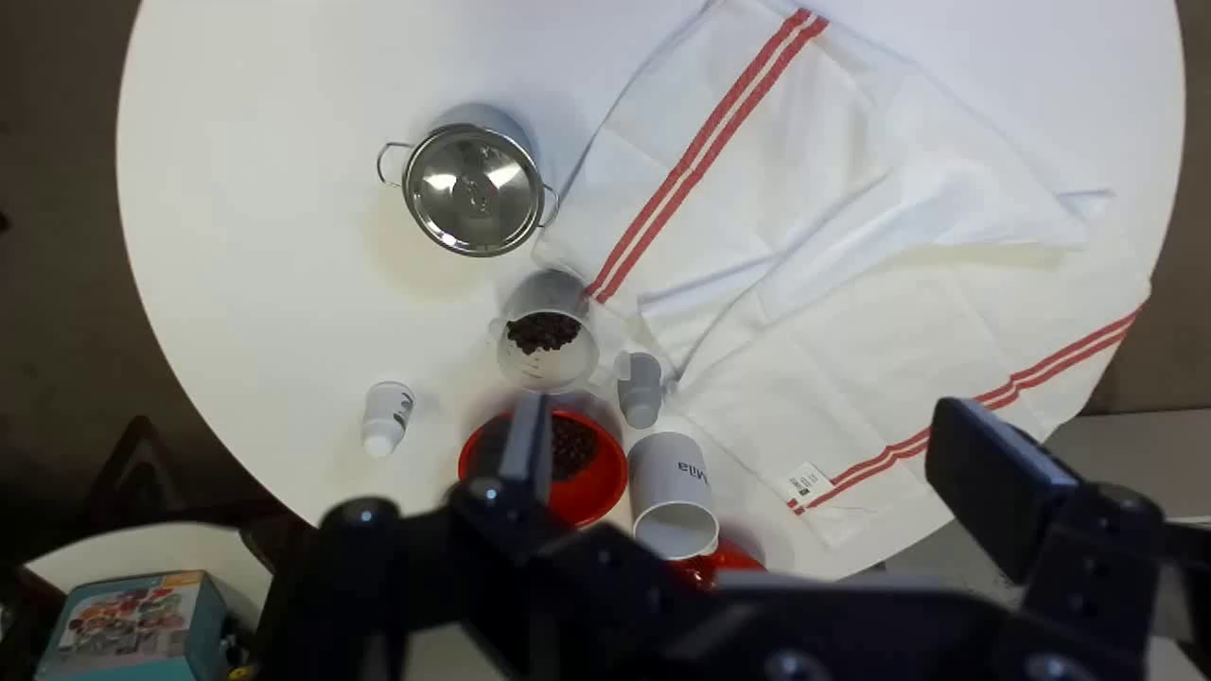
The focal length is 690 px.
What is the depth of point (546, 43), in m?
0.515
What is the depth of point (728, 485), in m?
0.762
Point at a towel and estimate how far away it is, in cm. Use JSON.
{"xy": [842, 350], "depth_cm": 67.3}
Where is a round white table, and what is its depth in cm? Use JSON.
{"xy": [254, 189], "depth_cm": 56.9}
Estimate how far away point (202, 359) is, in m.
0.650
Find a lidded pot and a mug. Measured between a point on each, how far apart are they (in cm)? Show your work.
Lidded pot: pixel (473, 195), depth ≈ 50.5 cm
Mug: pixel (669, 473), depth ≈ 67.9 cm
Gap across the image ≈ 28.3 cm
Depth gap = 67.9 - 50.5 = 17.4 cm
Distance = sqrt(gap across the image^2 + depth gap^2) = sqrt(28.3^2 + 17.4^2) = 33.2 cm
